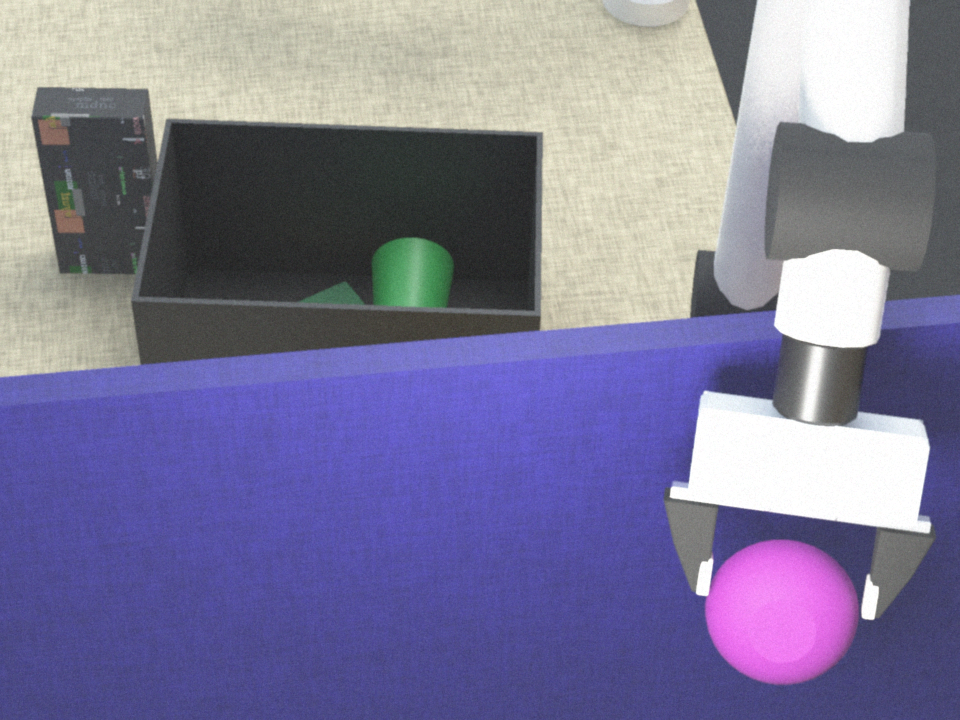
Could you estimate how far the bowl located at 782,612 is from the camera? Answer in a sentence.
The camera is 1.08 m from the bowl located at 782,612.

distance from pixel 306,431 to the bowl located at 782,612? Tell me briefly.
About 0.27 m.

Give me the range from the camera to pixel 950,614. Tell me briefly.
1.33 m from the camera.

Could you estimate how far pixel 710,30 is from the camera? Tell me briefly.
Around 3.45 m.

Camera-to-box located at 96,174 range? Answer in a sentence.
The depth is 1.68 m.

